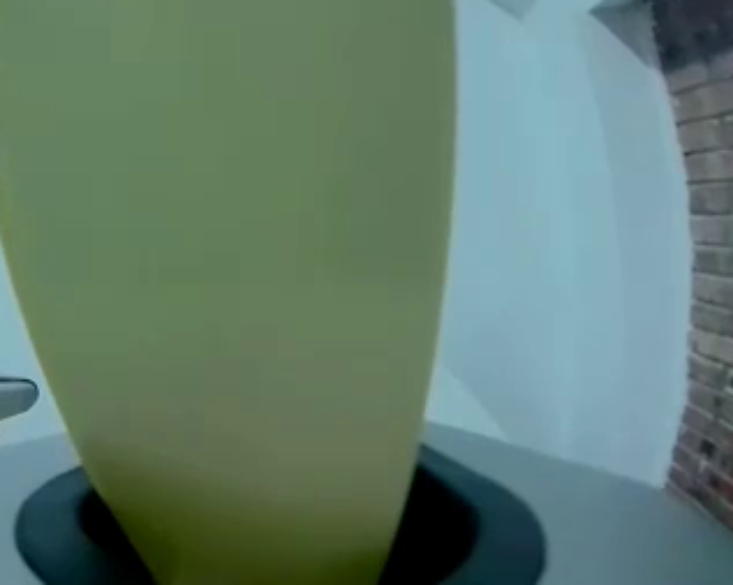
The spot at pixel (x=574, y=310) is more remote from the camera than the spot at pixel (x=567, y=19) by 8.6 inches.
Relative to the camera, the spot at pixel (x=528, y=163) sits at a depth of 27.4 inches.
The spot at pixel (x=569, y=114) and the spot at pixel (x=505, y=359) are 20.6 inches apart.
